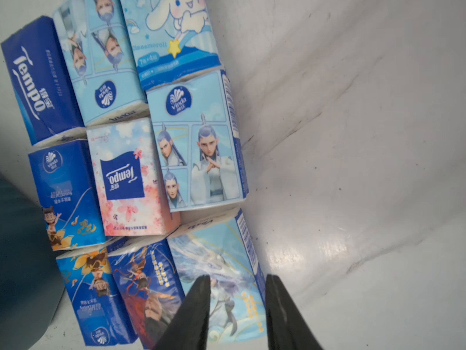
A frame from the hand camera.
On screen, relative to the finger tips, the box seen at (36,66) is higher.
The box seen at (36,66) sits 7.5 in from the gripper's fingertips.
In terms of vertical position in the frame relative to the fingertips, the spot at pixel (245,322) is further down.
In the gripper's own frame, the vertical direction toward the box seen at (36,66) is up.
